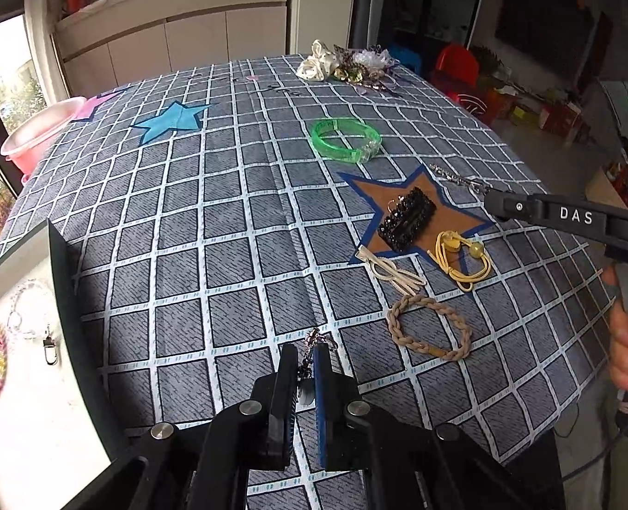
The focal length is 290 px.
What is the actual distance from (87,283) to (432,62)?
6.334 ft

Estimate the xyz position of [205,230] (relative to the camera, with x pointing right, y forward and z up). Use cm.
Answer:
(-8.4, 21.0, 2.0)

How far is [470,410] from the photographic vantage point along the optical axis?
14.4 cm

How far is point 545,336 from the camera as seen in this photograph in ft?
0.586

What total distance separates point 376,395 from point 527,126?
2.959 meters

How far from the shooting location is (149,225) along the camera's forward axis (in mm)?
211

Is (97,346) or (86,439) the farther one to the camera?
(97,346)

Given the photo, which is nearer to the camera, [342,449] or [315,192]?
[342,449]

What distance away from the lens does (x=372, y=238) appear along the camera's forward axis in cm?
22.1

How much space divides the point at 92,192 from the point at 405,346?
331 mm

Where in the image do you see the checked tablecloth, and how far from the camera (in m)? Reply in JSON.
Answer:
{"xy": [220, 240], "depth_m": 0.206}

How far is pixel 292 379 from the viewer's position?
91mm

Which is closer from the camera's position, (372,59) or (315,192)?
(315,192)

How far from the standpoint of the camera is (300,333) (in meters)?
0.168

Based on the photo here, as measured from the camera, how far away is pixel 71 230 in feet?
0.665

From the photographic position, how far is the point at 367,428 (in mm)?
65

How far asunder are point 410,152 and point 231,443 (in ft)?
1.067

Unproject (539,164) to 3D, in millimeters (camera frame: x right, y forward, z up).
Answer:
(1636, 1517, 702)
